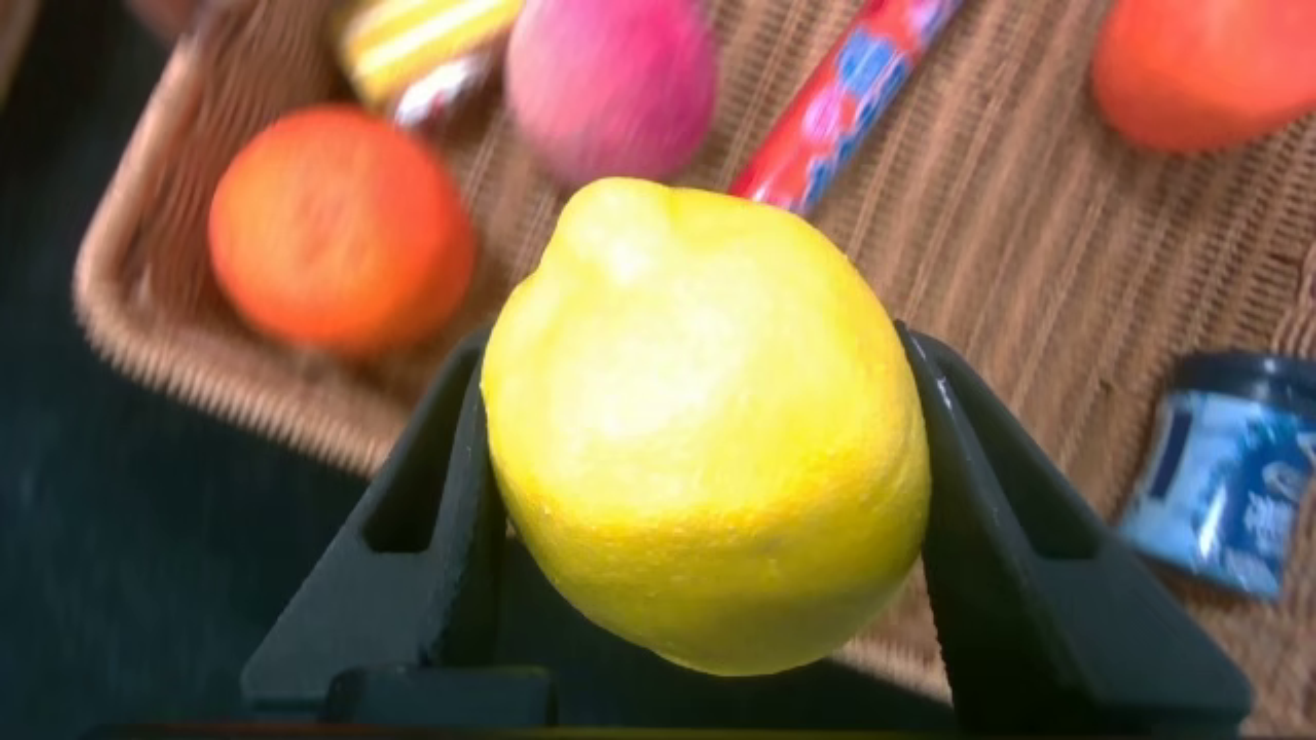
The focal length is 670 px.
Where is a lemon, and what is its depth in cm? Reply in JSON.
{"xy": [710, 440], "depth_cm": 8.1}
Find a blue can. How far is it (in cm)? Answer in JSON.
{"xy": [1208, 521], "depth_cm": 22.8}
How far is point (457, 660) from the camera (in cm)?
8.0
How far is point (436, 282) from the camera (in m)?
0.197
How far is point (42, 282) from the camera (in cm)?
24.0
